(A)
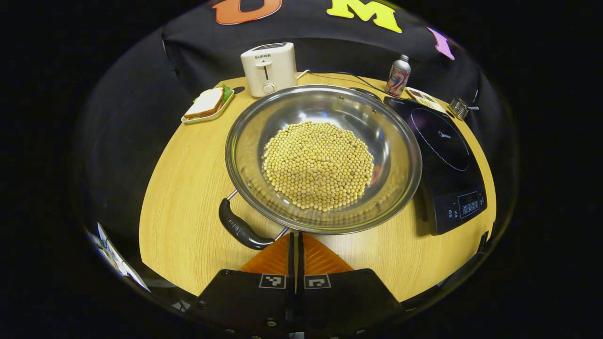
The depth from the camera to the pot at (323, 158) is 21.9 cm.
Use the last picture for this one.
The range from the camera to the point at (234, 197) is 20.3 cm.
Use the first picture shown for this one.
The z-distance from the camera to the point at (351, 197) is 18.9 cm.
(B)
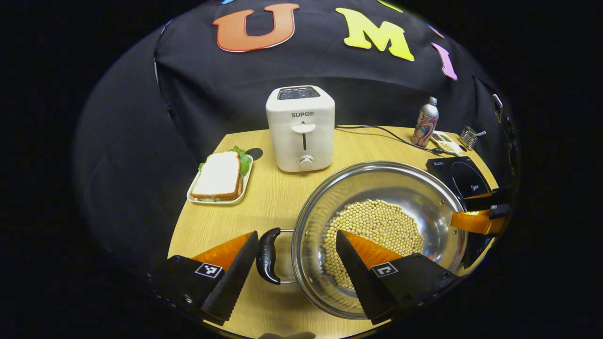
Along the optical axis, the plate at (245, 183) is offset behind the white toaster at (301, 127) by 5.4 cm.
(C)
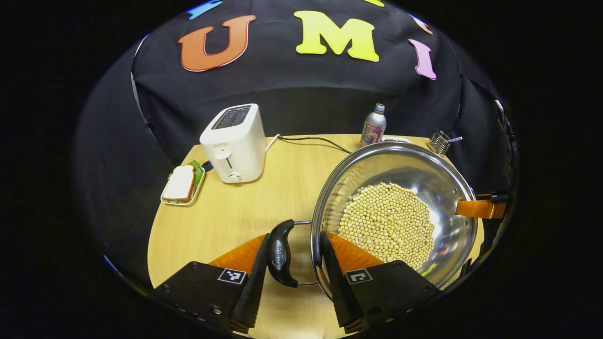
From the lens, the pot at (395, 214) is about 17.6 cm away.
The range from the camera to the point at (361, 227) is 17.2 cm.
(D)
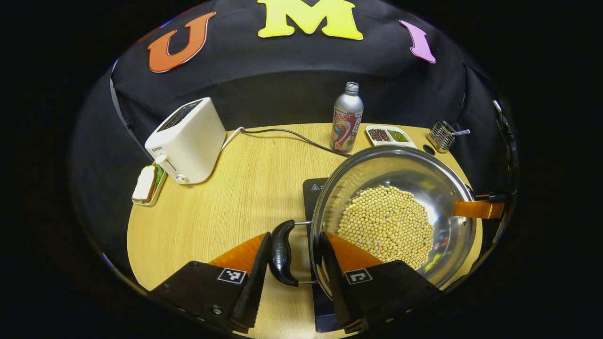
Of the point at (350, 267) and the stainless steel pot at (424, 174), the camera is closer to the point at (350, 267).
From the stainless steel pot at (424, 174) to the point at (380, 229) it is 12.6 cm.
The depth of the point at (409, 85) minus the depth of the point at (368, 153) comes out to 19.7 cm.
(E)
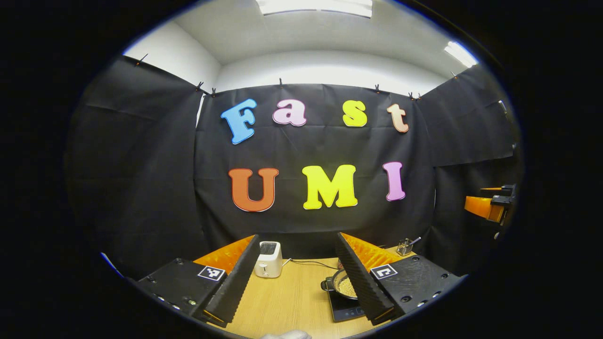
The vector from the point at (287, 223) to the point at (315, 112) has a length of 79.8 cm.
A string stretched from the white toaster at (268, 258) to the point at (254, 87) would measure 118.8 cm.
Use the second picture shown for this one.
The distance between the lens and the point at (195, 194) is 22.1 cm.
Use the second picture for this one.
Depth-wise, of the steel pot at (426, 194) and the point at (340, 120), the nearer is the steel pot at (426, 194).
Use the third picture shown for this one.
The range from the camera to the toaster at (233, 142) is 27.6 cm.
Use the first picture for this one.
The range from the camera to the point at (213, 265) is 14.8 cm.
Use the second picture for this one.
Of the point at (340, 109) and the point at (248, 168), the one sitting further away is the point at (340, 109).
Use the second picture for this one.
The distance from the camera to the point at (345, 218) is 21.2 cm.
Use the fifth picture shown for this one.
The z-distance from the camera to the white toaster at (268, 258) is 54.0 cm.
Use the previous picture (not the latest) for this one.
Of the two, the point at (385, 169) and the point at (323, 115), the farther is the point at (323, 115).
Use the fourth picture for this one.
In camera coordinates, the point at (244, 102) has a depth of 43.0 cm.
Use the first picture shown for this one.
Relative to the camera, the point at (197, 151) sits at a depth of 24.9 cm.
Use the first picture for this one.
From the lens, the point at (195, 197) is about 20.1 cm away.
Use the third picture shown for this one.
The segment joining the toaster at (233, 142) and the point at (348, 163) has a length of 22.5 cm.
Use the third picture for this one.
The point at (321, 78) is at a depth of 44.0 cm.
